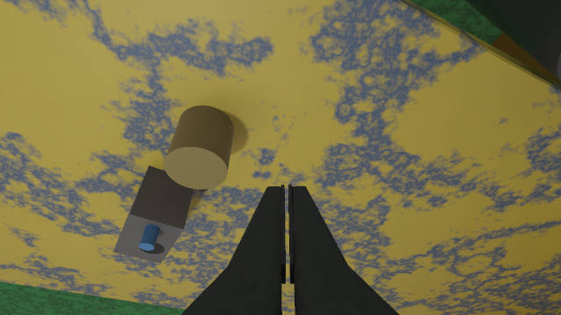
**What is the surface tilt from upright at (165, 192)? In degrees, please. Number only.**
0

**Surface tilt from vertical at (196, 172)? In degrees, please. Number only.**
90

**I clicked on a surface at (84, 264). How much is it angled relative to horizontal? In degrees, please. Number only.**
0

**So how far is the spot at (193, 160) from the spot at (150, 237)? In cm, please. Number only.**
11

